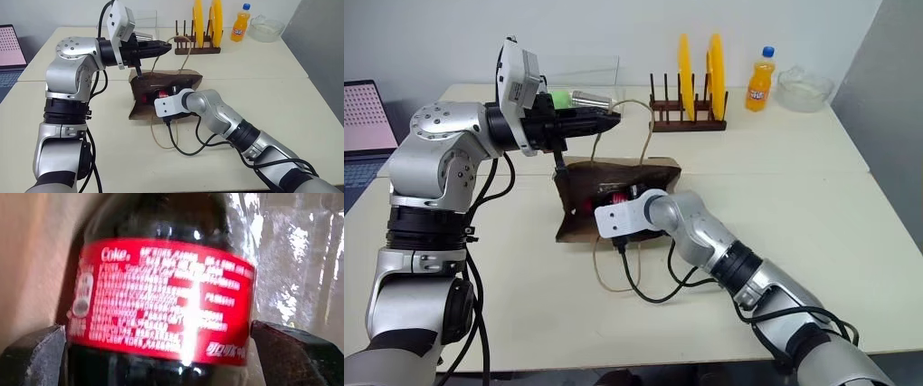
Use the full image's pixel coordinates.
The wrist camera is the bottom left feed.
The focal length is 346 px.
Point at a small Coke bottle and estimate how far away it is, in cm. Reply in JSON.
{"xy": [153, 330], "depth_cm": 8.9}
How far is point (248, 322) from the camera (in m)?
0.102
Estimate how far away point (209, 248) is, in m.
0.092
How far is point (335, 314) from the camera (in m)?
0.131
